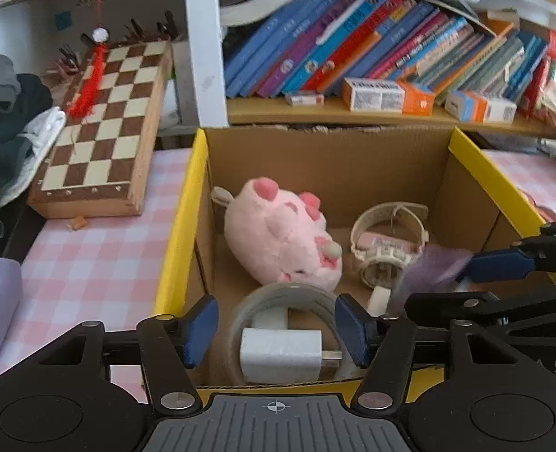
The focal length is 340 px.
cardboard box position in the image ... [322, 161]
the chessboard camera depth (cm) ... 36.0
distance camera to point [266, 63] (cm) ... 49.7
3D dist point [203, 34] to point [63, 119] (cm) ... 21.6
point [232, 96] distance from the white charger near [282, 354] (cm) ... 45.1
